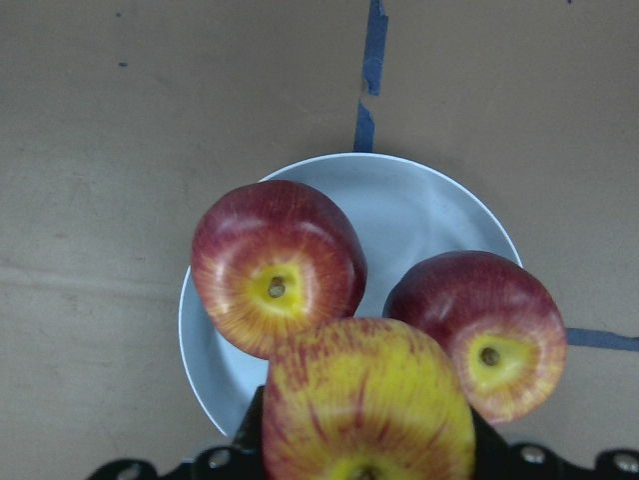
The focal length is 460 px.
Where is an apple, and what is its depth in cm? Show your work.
Pixel: (491, 315)
Edge pixels: (425, 260), (552, 391)
Apparent size = √((552 - 425)² + (391 - 260)²) = 182 px
True size ≈ 7.6 cm
Depth = focal length · true size / apparent size = 460 · 7.6 / 182 = 19.2 cm
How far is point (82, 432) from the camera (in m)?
0.274
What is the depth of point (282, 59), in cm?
23.5
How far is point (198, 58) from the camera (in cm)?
23.5
